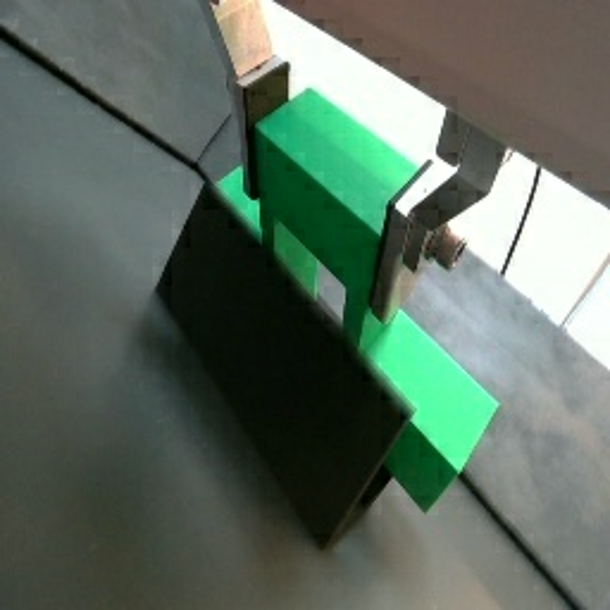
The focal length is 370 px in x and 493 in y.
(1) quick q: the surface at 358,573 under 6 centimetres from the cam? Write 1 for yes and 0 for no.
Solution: 0
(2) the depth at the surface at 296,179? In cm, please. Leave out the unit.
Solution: 13.4
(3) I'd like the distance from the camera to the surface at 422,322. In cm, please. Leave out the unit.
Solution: 39.2
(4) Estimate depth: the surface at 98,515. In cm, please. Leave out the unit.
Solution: 8.4
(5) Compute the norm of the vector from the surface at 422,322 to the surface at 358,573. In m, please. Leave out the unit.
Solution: 0.287
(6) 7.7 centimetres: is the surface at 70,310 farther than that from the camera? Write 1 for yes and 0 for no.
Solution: 1
